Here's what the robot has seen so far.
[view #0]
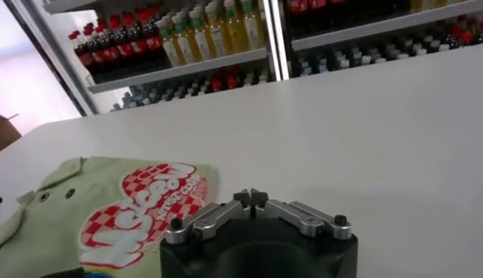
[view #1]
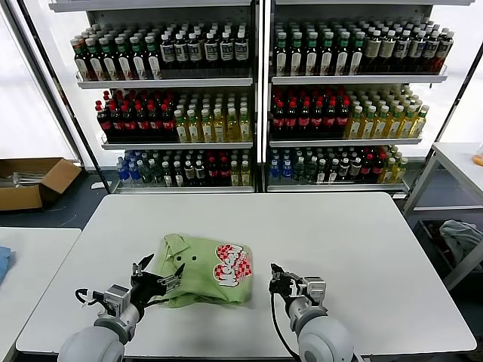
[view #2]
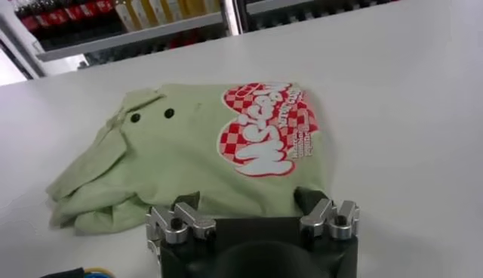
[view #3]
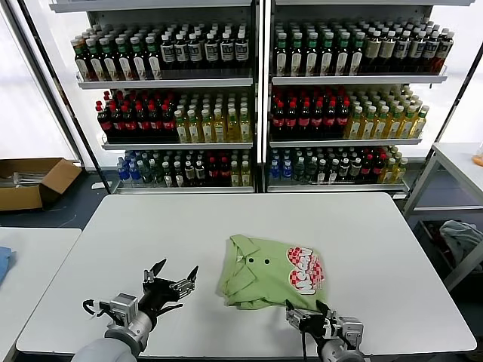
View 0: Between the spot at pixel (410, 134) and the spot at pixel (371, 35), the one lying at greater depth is the spot at pixel (371, 35).
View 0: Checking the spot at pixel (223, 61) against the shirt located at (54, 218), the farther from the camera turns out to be the spot at pixel (223, 61).
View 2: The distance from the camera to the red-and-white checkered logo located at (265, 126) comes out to 0.269 m.
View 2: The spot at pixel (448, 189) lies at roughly 0.209 m from the camera.
